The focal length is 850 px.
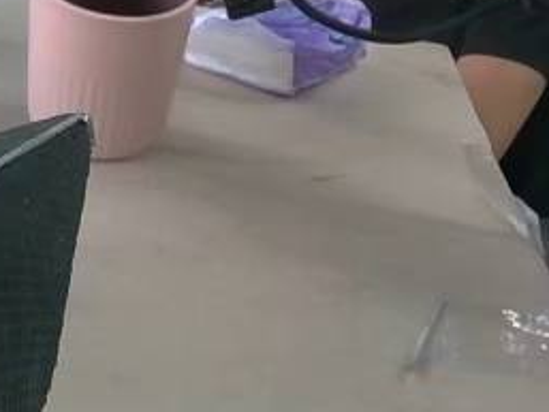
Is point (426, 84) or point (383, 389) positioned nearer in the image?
point (383, 389)

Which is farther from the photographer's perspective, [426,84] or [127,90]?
[426,84]

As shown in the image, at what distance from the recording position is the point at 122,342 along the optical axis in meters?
0.299

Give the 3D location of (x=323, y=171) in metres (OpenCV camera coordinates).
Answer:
(0.026, -0.018, 0.435)

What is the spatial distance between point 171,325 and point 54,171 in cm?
22.9

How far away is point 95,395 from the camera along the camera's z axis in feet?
0.903

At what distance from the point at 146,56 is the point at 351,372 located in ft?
0.600

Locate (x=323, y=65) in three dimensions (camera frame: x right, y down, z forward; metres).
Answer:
(0.032, -0.090, 0.531)

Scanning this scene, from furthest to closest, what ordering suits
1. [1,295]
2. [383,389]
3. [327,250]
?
1. [327,250]
2. [383,389]
3. [1,295]

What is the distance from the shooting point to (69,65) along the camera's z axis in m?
0.398

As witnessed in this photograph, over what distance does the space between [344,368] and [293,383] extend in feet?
0.069

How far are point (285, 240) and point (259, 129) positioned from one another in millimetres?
112

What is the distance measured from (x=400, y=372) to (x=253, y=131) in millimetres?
200

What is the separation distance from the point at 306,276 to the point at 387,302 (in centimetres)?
3.5

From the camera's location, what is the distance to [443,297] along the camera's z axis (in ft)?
1.160

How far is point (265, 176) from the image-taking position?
0.424 meters

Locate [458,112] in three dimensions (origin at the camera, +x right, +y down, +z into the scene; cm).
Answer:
(11.5, -5.9, 52.3)

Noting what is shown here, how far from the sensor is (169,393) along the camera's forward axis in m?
0.281

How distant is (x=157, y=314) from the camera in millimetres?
316

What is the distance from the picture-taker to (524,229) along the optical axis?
1.311 feet

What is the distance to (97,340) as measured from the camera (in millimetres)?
299

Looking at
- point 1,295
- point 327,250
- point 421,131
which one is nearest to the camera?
point 1,295

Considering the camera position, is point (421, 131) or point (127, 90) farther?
point (421, 131)
